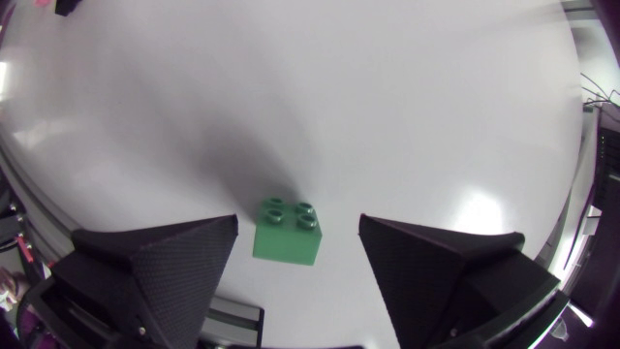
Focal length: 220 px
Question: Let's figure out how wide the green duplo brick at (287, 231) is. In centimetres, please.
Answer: About 3 centimetres

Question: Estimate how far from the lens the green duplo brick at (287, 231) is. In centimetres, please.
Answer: About 10 centimetres

